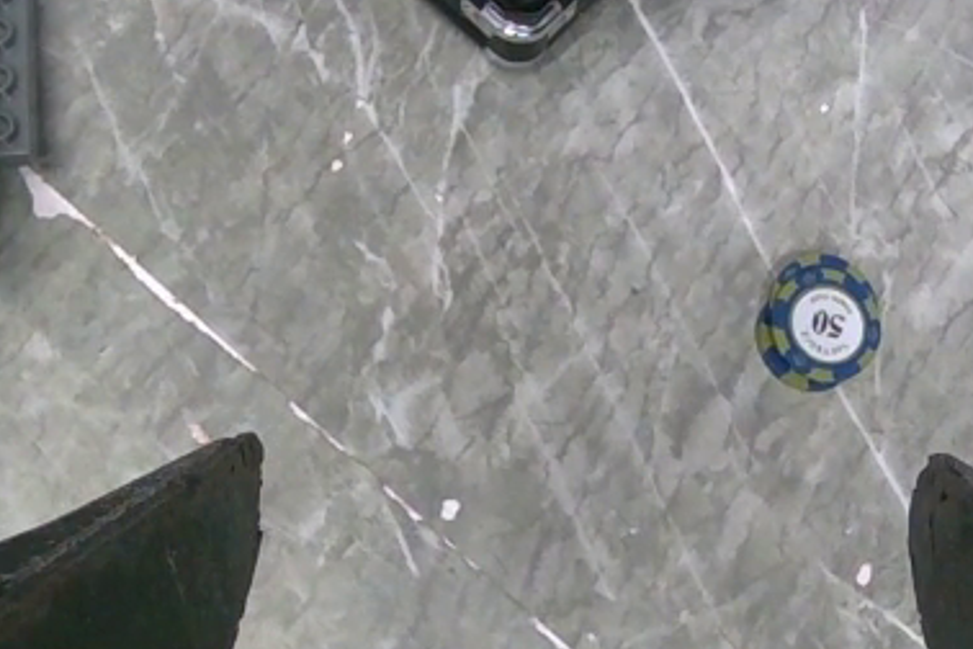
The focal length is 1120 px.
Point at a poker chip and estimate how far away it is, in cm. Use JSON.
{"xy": [817, 333], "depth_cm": 38.4}
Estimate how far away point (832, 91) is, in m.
0.422
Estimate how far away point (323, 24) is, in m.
0.386
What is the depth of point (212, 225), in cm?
36.3
